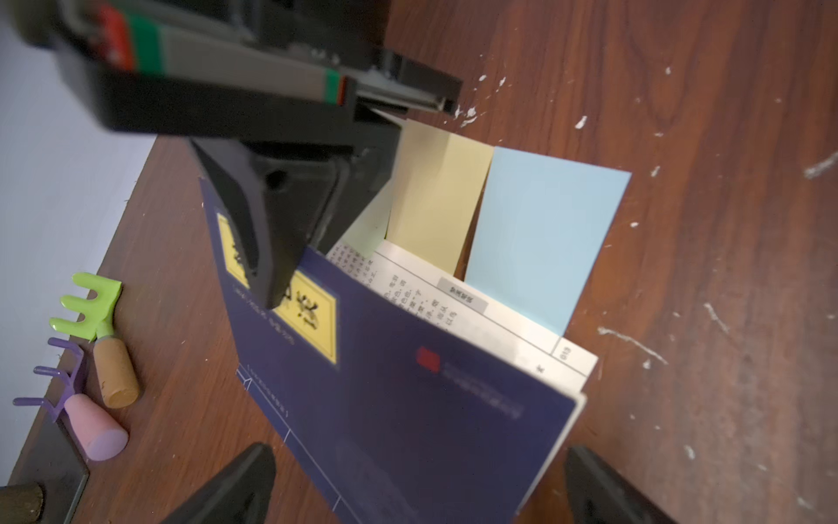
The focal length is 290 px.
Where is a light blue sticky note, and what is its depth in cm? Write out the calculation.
Location: (551, 201)
Endpoints: (503, 303), (564, 160)
Apparent size = √((564 - 503)² + (303 - 160)²) = 155 px
Actual size ≈ 7.7 cm
Distance = focal length · actual size / apparent size = 290 · 7.7 / 155 = 14.4 cm
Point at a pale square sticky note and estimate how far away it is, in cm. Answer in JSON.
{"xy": [434, 202], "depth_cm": 17.0}
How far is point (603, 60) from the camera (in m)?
0.157
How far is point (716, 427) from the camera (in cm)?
10.6
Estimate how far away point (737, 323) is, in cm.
11.0
